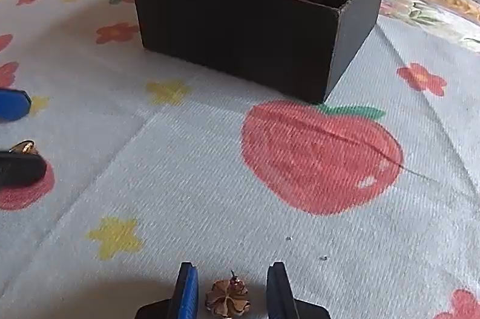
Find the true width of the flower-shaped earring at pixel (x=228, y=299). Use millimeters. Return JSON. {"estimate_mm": 15}
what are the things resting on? a pale cloth with a printed pattern
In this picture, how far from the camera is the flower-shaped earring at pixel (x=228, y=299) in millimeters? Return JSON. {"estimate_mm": 121}
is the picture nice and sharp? not really, it looks a bit soft and grainy.
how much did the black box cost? can't tell from the photo
